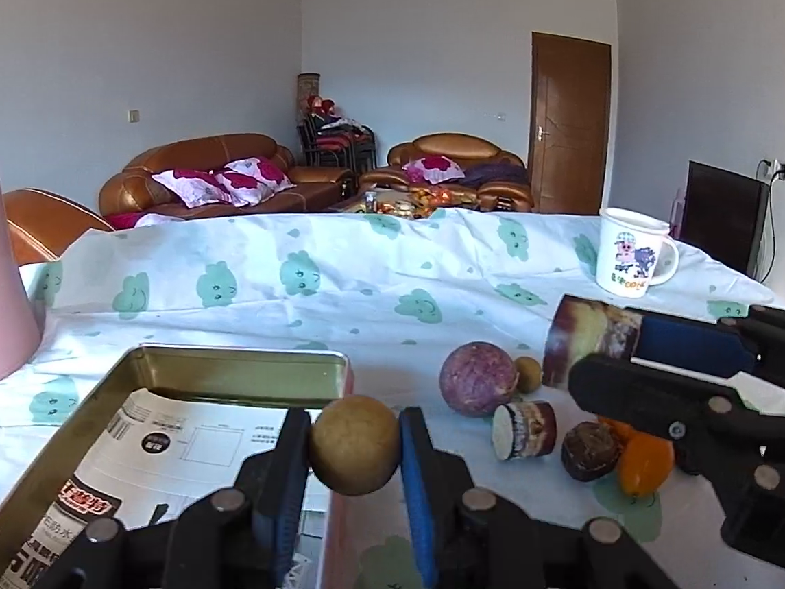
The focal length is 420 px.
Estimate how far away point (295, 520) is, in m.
0.084
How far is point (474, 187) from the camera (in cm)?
335.7
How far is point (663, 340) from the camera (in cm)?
11.9
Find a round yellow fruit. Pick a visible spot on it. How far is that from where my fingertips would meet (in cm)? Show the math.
Where the fingertips would meet: pixel (353, 424), depth: about 13.1 cm
Round yellow fruit: pixel (356, 435), depth: about 10.4 cm
Forward = object depth - fingertip depth = 10.4 - 13.1 = -2.7 cm
Right of the fingertips: about 0.1 cm
Down from the fingertips: about -0.4 cm
Total distance = sqrt(forward^2 + right^2 + down^2) = sqrt((-2.7)^2 + 0.1^2 + (-0.4)^2) = 2.7 cm
